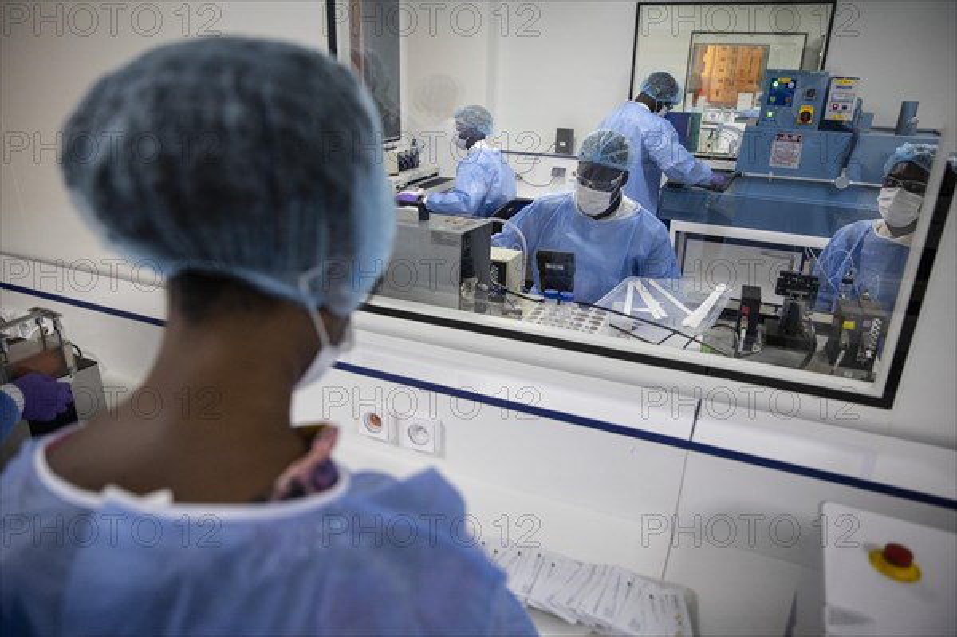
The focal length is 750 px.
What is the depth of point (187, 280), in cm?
59.8
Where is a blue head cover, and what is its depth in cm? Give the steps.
Location: (238, 166)
Edge pixels: (75, 112), (394, 224)
Apparent span = sqrt((394 - 75)^2 + (224 - 112)^2) = 338 px
True span ≈ 25.3 cm
Depth = focal length * true span / apparent span = 750 * 25.3 / 338 = 56.1 cm
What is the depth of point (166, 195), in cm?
54.5
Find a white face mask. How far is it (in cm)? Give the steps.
Location: (324, 352)
Edge pixels: (300, 388), (350, 323)
Apparent span = sqrt((350 - 300)^2 + (388 - 323)^2) = 82 px
True span ≈ 7.5 cm
Depth = focal length * true span / apparent span = 750 * 7.5 / 82 = 68.6 cm
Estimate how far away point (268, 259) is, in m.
0.581
